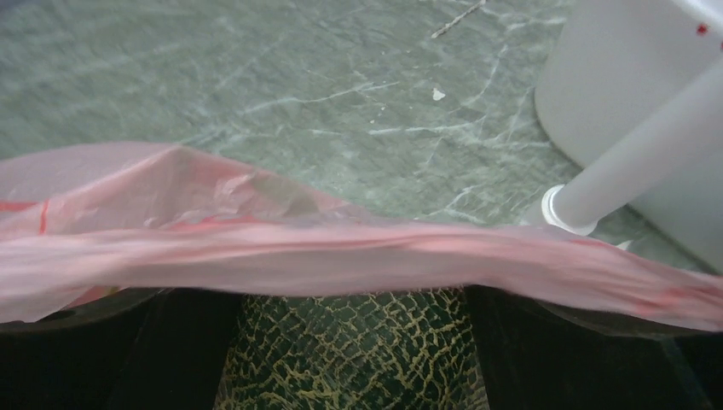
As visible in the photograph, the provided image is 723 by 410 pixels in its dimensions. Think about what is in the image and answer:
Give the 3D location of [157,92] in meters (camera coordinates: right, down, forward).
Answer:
(-0.171, -0.089, 0.297)

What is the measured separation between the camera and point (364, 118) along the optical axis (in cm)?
29.5

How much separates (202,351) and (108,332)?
0.131 feet

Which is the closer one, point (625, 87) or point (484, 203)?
point (625, 87)

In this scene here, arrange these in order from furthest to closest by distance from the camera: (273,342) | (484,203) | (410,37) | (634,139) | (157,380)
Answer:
(410,37) → (484,203) → (634,139) → (273,342) → (157,380)

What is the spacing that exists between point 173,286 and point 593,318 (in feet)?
0.319

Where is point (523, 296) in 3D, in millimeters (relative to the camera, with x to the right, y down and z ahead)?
(38, 22, 89)

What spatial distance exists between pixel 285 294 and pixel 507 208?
0.662 ft

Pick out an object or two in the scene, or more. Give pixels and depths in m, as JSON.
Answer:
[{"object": "dull-green netted ball", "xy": [350, 351], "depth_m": 0.096}]

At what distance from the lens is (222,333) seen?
11.3 cm

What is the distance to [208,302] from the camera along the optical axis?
0.105 metres

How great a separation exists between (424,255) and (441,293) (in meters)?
0.013

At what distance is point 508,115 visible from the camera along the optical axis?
303 millimetres

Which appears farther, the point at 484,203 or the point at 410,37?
the point at 410,37

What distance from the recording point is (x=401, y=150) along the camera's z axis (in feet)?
0.932

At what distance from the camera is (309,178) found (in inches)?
10.65

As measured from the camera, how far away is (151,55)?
1.026 feet

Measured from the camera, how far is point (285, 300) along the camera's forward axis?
110 mm
